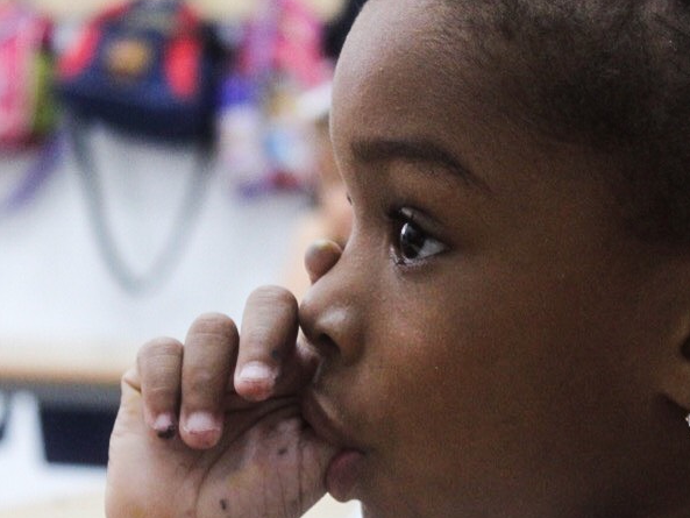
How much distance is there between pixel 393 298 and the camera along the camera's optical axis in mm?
683

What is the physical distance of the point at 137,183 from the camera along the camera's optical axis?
4.27 metres

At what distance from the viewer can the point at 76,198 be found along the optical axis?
14.1 ft

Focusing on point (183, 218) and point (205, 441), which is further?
point (183, 218)

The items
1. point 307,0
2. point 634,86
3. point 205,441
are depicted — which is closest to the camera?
point 634,86

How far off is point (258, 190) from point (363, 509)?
11.1 feet

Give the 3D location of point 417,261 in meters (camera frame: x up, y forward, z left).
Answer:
(0.00, 0.68, -0.03)

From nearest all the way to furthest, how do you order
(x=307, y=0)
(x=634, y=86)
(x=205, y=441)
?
(x=634, y=86)
(x=205, y=441)
(x=307, y=0)

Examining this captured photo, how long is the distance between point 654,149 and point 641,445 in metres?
0.12

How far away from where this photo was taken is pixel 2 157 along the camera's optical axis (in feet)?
14.1

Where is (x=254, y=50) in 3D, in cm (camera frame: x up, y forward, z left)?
(51, 405, 22)

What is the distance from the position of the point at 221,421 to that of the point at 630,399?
20 cm

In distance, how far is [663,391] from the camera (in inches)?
25.9

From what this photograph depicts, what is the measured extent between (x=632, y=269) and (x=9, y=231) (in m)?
3.85

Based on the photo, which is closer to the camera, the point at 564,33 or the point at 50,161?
the point at 564,33

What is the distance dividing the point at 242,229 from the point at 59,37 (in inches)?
27.5

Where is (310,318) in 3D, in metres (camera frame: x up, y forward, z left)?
(-0.03, 0.72, 0.02)

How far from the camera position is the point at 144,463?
2.54 ft

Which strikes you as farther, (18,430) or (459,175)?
(18,430)

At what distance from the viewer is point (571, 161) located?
0.65 m

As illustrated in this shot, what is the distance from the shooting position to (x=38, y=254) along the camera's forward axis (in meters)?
4.36

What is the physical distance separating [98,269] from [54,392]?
3.84 ft

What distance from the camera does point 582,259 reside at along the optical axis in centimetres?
65
